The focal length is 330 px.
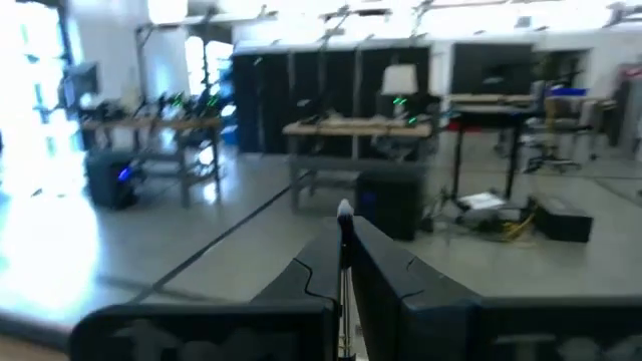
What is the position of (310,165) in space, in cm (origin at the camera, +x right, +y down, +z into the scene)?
(-8.0, -10.5, 302.1)

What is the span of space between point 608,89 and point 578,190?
7.098ft

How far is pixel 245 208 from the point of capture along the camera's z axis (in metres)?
3.260

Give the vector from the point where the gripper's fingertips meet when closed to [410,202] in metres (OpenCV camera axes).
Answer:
(0.690, 0.171, 2.391)

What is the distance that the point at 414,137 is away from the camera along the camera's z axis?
9.244 feet

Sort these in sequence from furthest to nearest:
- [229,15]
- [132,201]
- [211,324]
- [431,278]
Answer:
[229,15]
[132,201]
[431,278]
[211,324]

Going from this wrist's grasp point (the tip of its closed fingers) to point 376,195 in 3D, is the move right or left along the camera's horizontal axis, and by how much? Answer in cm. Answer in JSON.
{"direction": "right", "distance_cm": 43.8}

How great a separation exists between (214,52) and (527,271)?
463.9cm

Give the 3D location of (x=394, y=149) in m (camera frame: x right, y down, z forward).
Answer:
(0.665, -0.241, 2.879)

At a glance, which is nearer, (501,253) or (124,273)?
(124,273)

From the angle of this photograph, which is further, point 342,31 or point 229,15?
point 229,15

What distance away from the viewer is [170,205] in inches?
133.12

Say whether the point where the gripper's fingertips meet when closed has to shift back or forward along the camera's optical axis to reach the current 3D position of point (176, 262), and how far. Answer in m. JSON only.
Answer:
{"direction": "forward", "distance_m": 2.155}

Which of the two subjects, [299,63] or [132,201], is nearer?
[132,201]

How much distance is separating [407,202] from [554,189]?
2224mm

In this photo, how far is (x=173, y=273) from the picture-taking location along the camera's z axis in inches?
84.31

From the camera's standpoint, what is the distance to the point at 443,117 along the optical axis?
2889mm

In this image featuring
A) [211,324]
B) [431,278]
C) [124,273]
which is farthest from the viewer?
[124,273]

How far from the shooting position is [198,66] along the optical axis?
4781 mm

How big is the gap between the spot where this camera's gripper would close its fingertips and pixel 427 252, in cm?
244.8

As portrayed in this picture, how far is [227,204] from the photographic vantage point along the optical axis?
3.398 metres

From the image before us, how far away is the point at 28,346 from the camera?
409mm

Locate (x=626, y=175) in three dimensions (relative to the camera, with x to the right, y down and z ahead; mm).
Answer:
(3778, -14, 3974)

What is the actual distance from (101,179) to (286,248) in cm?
206.6

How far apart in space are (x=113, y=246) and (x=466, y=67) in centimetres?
321.4

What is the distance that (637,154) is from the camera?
454.9 centimetres

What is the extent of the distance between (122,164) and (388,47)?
3310mm
